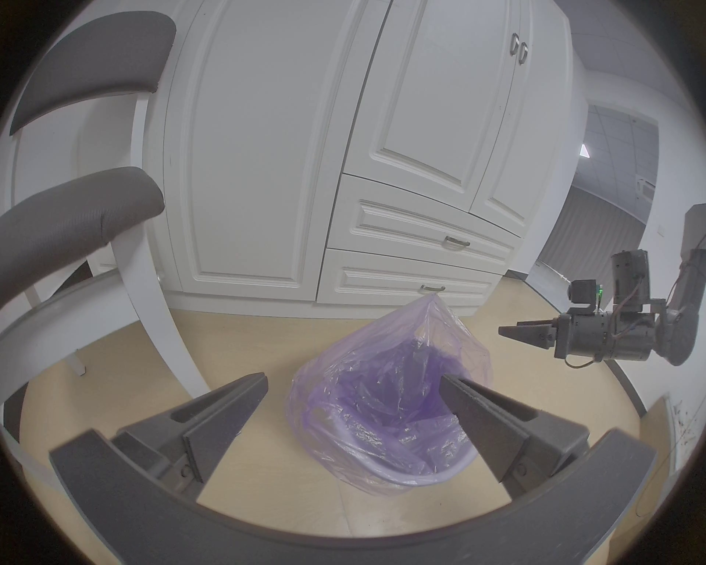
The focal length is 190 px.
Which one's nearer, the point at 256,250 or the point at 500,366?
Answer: the point at 256,250
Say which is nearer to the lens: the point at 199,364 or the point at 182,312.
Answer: the point at 199,364
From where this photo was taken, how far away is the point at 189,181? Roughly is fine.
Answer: 30 cm
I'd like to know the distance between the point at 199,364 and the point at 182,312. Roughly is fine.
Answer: 21 cm
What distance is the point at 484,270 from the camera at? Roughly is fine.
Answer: 67 cm
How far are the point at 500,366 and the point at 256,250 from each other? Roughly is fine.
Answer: 95 cm
